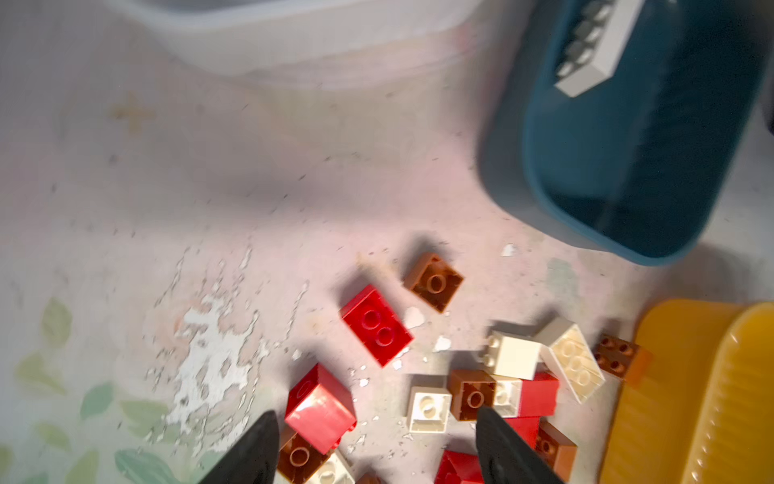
In the camera's view, should the gripper head left or right to get from the red lego at (372,320) to the small white brick at (512,355)?
Answer: right
After rotating this photo by 180 degrees, is the red lego at (372,320) to the left or right of the small white brick at (512,355)?
Answer: right
